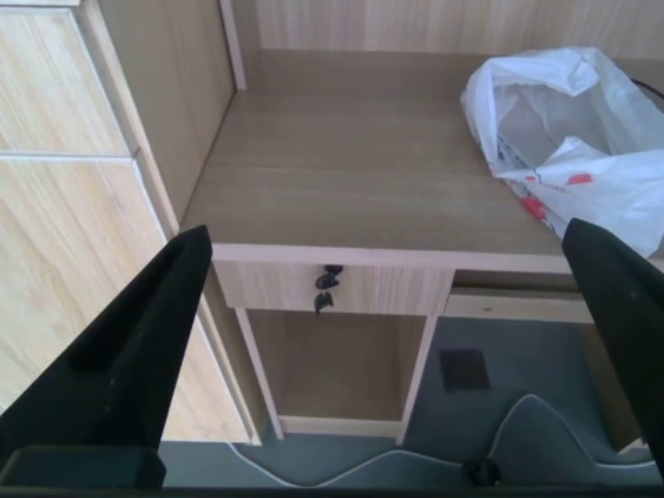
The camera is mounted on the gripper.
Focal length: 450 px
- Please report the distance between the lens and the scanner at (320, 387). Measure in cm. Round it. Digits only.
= Not visible.
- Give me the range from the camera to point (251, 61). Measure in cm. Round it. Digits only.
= 74
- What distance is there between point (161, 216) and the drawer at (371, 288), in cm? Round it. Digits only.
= 26
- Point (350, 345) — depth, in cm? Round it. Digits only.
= 107
